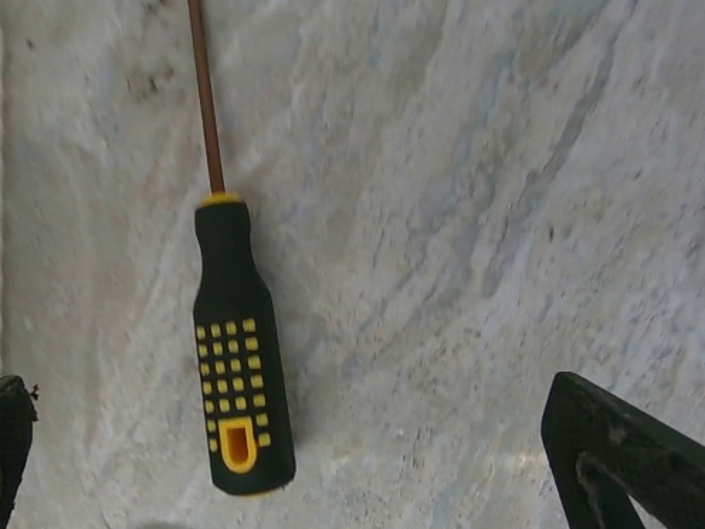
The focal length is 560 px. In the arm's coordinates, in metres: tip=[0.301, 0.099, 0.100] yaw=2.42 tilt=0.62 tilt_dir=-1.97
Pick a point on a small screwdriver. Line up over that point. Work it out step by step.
Small screwdriver: at (240, 370)
Where the gripper would land: (349, 341)
Offset right in the picture ≈ -0.030 m
Offset up in the picture ≈ -0.007 m
Picture right, in the arm's axes = (cos(yaw), sin(yaw)) = (cos(2.42), sin(2.42)) = (-0.751, 0.661)
Picture up, in the arm's axes = (-sin(yaw), cos(yaw)) = (-0.661, -0.751)
Move = offset right × picture right + offset up × picture up = -0.030 × (-0.751, 0.661) + (-0.007) × (-0.661, -0.751) = (0.027, -0.015) m
Goal = tip + move = (0.301, 0.099) + (0.027, -0.015) = (0.328, 0.084) m
Length of the move = √(0.027² + (-0.015)²) = 0.031 m
Lined up already (within 0.02 m)? 0.031 ≥ 0.02, so no
